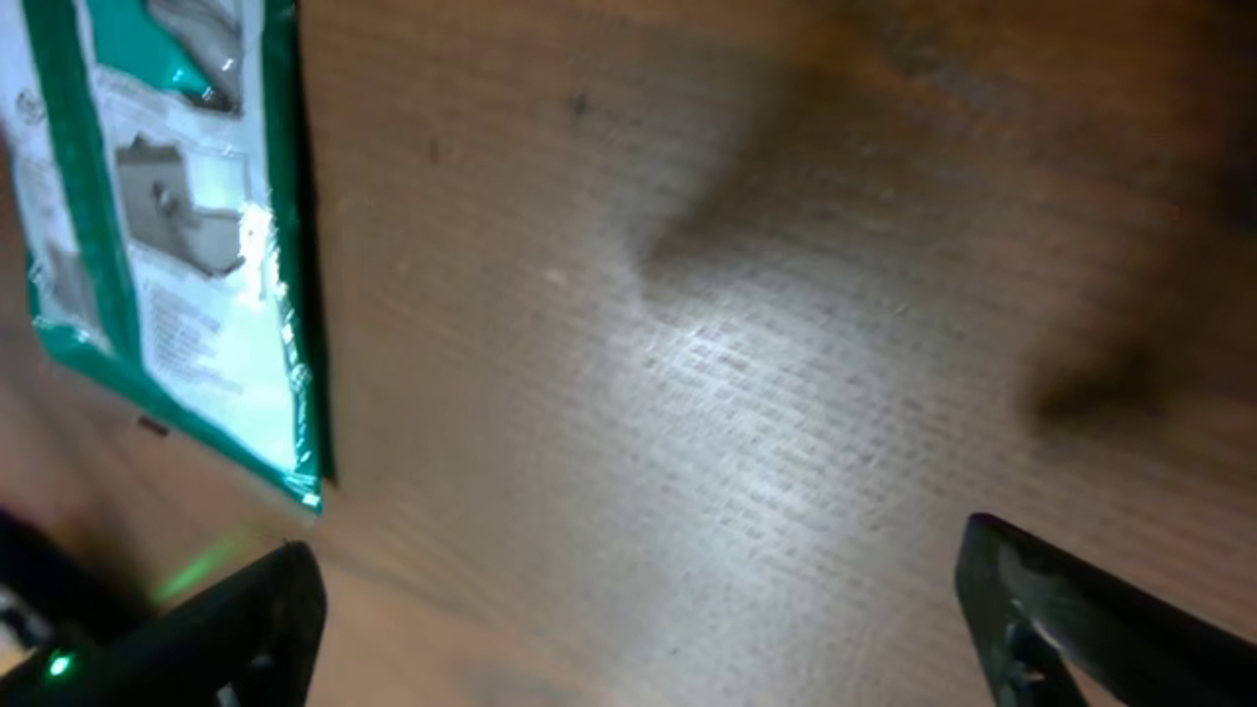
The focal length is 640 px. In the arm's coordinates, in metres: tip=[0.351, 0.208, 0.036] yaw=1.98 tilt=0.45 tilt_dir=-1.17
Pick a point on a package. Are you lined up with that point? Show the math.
Package: at (150, 85)
Where the gripper would land: (722, 434)
Offset right in the picture ≈ -0.139 m
Offset up in the picture ≈ 0.066 m
Picture right, in the arm's axes = (cos(yaw), sin(yaw)) = (cos(1.98), sin(1.98)) = (-0.398, 0.917)
Picture up, in the arm's axes = (-sin(yaw), cos(yaw)) = (-0.917, -0.398)
Move = offset right × picture right + offset up × picture up = -0.139 × (-0.398, 0.917) + 0.066 × (-0.917, -0.398) = (-0.005, -0.154) m
Goal = tip + move = (0.351, 0.208) + (-0.005, -0.154) = (0.346, 0.054) m
Distance to move = √((-0.005)² + (-0.154)²) = 0.154 m
Lined up (within 0.02 m)? 0.154 ≥ 0.02, so no
